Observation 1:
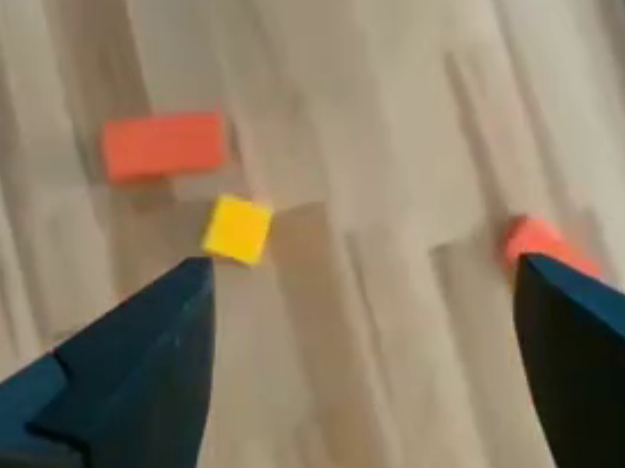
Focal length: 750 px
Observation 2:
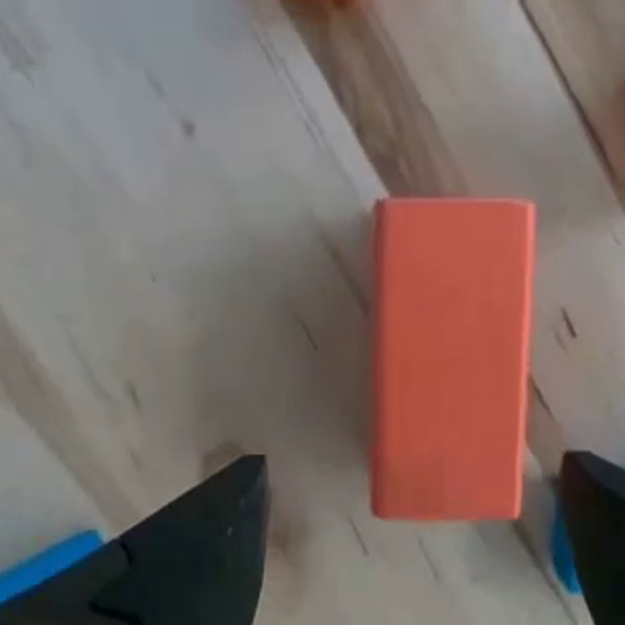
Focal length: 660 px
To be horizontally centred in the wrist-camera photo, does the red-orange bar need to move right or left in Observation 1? right
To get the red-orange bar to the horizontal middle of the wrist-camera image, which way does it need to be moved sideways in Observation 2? left
